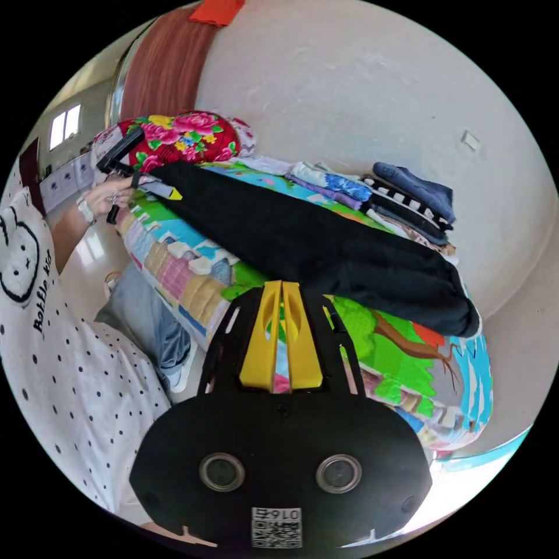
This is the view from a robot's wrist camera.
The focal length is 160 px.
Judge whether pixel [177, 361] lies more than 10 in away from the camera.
Yep
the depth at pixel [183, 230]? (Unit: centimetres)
About 36.1 cm from the camera.
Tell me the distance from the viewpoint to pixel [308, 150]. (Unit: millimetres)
Approximately 1078 mm.
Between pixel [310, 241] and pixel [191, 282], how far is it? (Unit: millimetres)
Best guess: 288 mm.
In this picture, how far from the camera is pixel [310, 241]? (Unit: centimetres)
Its depth is about 39.2 cm.
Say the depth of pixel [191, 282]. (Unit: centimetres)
31.0 cm or so.
